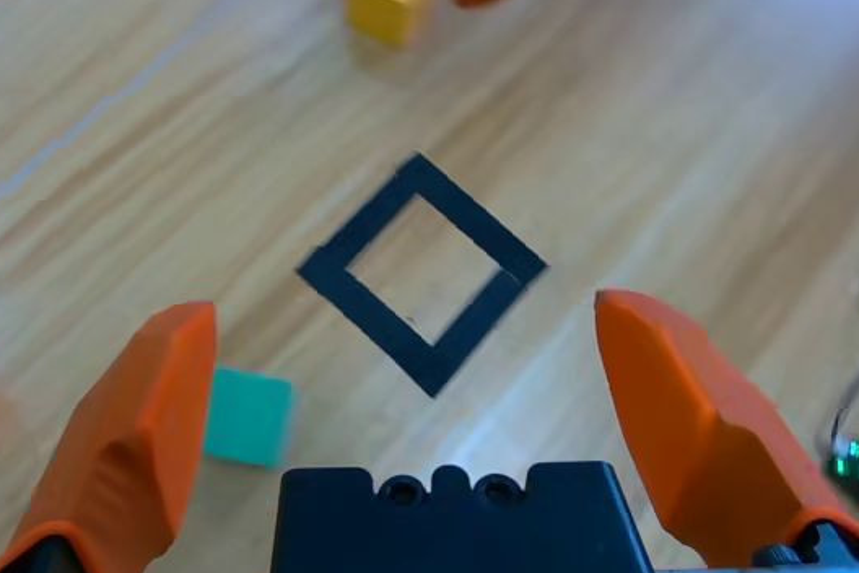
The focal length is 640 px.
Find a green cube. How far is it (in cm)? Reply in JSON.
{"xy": [251, 404], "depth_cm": 29.6}
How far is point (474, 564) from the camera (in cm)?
6.7
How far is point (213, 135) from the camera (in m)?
0.377
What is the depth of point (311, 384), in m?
0.340
